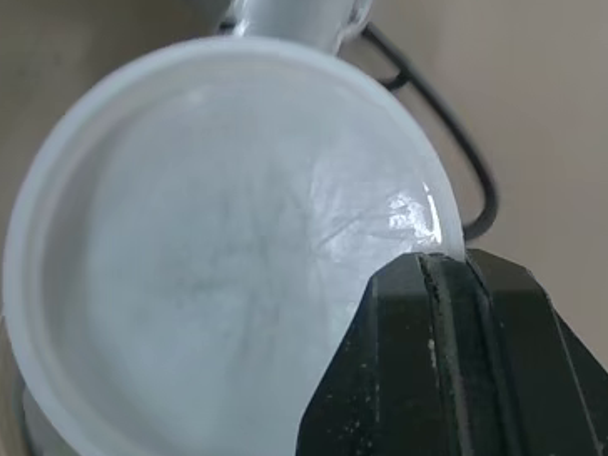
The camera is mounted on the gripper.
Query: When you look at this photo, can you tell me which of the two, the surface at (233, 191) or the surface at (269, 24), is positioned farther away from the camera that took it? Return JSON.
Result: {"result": "surface at (269, 24)"}
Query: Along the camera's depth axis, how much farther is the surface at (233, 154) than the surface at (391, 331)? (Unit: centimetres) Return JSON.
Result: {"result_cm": 4}
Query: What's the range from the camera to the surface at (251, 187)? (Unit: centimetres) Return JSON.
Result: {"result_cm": 11}
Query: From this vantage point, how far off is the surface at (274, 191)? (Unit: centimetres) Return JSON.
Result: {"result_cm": 11}
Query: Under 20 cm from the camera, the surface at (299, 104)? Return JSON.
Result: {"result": true}
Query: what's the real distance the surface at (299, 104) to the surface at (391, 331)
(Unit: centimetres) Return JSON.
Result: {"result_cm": 5}
